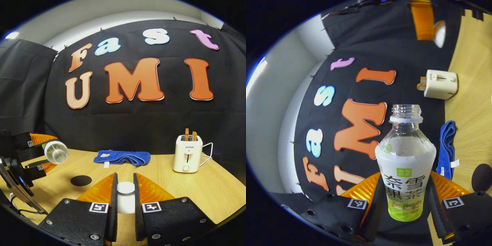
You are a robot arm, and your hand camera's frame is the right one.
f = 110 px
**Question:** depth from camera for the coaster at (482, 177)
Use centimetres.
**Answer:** 11.1 centimetres.

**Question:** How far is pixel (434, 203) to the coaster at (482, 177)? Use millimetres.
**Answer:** 211 millimetres.

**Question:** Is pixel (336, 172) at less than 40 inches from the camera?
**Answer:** Yes.

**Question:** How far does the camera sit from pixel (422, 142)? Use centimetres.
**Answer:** 8.3 centimetres.

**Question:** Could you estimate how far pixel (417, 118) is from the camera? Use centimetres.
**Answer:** 8.5 centimetres.

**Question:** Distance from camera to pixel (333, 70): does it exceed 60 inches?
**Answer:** No.

